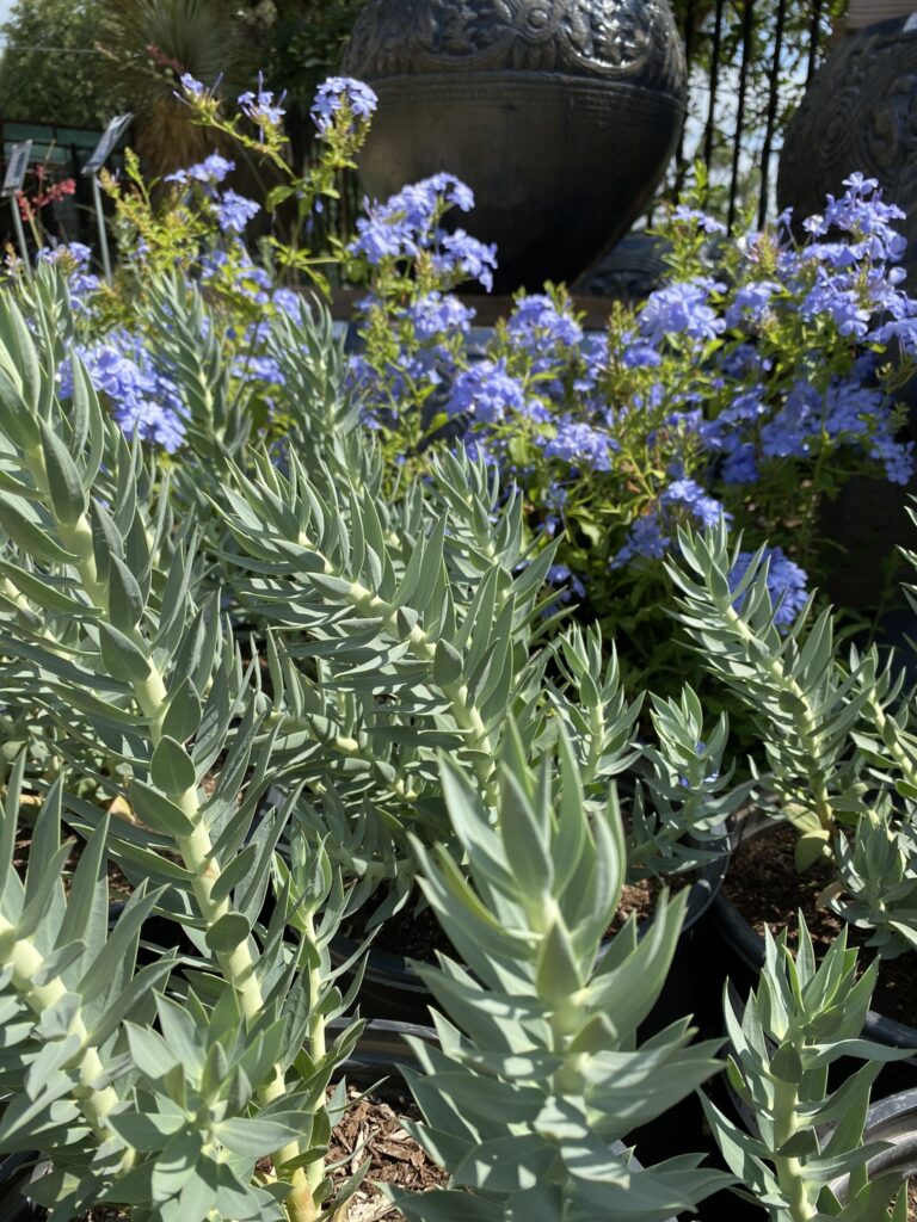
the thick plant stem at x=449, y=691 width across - 1.0 cm.
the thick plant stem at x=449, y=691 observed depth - 87.5 cm.
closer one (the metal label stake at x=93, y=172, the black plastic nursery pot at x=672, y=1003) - The black plastic nursery pot.
